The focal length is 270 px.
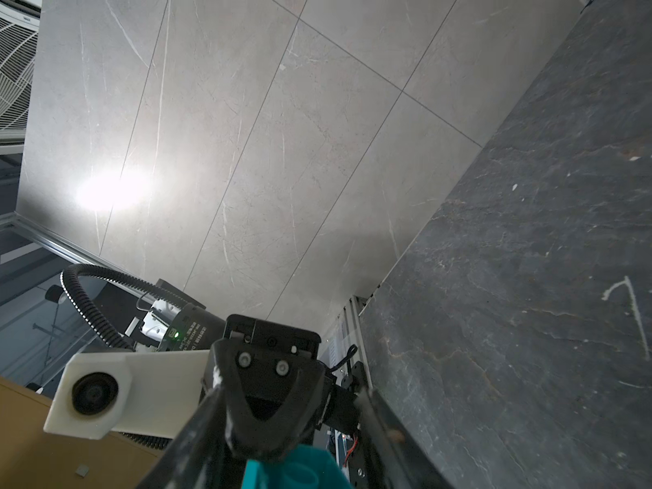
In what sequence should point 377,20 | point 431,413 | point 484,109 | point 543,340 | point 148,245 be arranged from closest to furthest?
point 543,340, point 431,413, point 377,20, point 484,109, point 148,245

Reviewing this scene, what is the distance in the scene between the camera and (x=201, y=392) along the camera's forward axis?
161 millimetres

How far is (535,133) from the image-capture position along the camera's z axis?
45.0 centimetres

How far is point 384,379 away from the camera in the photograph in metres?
0.485

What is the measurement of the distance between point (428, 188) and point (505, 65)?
25.4 cm

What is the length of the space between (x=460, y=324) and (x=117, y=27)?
818 mm

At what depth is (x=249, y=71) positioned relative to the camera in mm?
564

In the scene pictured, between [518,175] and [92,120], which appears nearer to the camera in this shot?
[518,175]

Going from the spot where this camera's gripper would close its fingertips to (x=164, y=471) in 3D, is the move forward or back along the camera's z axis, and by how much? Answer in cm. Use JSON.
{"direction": "back", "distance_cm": 3.6}

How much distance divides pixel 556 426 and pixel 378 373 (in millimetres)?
280

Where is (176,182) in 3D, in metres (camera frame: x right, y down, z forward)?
(-0.369, -0.143, 0.636)

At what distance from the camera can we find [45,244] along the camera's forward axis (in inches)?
25.65

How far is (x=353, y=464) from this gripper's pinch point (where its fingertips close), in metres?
0.422

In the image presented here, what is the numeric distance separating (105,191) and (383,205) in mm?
696

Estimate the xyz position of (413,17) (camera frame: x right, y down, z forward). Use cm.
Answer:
(16.5, -40.9, 55.1)

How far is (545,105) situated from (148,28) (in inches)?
28.99

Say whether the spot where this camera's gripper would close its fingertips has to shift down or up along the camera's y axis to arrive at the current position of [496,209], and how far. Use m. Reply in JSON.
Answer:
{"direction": "up", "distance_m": 0.100}

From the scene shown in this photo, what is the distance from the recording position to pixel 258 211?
2.209 feet

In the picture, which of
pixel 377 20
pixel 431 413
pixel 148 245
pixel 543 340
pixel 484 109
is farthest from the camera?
pixel 148 245

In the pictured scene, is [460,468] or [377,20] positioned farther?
[377,20]

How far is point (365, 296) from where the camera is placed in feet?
2.527

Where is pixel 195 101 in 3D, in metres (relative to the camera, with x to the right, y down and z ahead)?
(-0.292, -0.296, 0.578)

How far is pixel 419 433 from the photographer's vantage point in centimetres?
37.2

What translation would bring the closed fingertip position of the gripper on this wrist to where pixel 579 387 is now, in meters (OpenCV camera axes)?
(0.223, 0.062, 0.164)

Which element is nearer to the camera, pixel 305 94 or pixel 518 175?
pixel 518 175

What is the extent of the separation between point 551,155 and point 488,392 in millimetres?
301

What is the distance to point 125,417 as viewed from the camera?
0.146m
